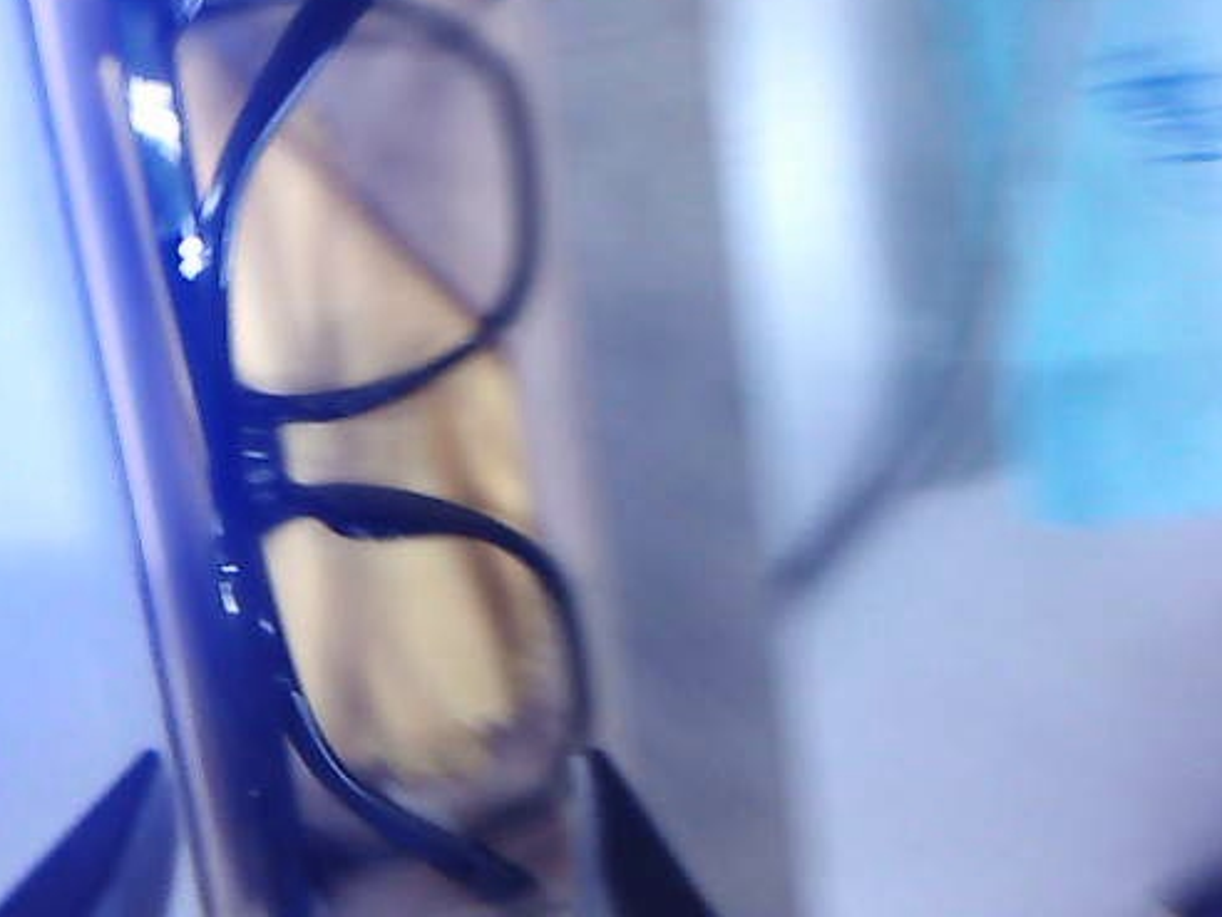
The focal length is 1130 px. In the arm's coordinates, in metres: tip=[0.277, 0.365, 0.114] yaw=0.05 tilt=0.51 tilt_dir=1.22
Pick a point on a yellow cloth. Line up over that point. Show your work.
Yellow cloth: pixel (401, 552)
Where the gripper would land: (320, 511)
Gap right in the picture ≈ 0.013 m
Gap up in the picture ≈ -0.007 m
Picture right, in the arm's axes = (cos(yaw), sin(yaw)) = (cos(0.05), sin(0.05)) = (0.999, 0.050)
Picture up, in the arm's axes = (-sin(yaw), cos(yaw)) = (-0.050, 0.999)
Move = gap right * picture right + gap up * picture up = 0.013 * (0.999, 0.050) + (-0.007) * (-0.050, 0.999) = (0.013, -0.006) m
New position = tip + move = (0.277, 0.365) + (0.013, -0.006) = (0.290, 0.359) m
Distance to move = sqrt(0.013^2 + (-0.006)^2) = 0.014 m
Lined up before the move (within 0.02 m)? 0.014 < 0.02, so yes
